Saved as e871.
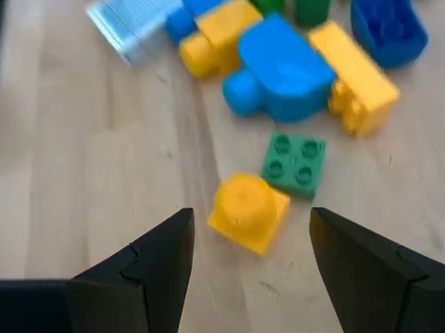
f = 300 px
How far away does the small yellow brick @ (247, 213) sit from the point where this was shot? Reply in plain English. Looks like 12.4 cm.
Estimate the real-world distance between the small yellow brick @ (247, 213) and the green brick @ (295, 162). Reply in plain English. About 5.5 cm.
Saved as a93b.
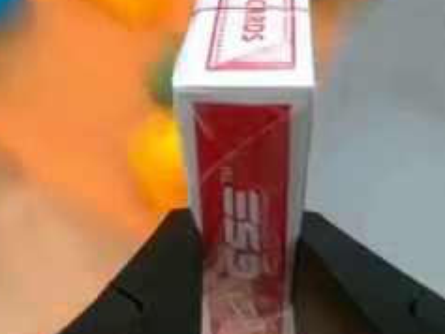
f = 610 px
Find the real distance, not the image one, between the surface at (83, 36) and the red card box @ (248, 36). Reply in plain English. Somewhere around 28.2 cm.
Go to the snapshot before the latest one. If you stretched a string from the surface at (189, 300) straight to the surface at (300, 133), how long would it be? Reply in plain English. Around 12.3 cm, point to point.
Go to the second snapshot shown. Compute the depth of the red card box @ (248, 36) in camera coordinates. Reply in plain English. 8.8 cm from the camera.
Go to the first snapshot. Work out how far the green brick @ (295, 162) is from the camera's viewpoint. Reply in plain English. Depth: 16.6 cm.
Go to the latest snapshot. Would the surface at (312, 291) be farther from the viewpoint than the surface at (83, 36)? no
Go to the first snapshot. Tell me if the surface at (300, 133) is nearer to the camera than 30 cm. yes
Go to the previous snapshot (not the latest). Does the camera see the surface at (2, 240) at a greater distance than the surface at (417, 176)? yes
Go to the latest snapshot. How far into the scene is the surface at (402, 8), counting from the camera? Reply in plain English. Approximately 33.2 cm.
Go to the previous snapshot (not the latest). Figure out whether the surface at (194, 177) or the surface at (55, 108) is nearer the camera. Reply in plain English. The surface at (194, 177), by the look of it.
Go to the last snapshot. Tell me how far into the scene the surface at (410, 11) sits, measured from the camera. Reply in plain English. The depth is 33.1 cm.
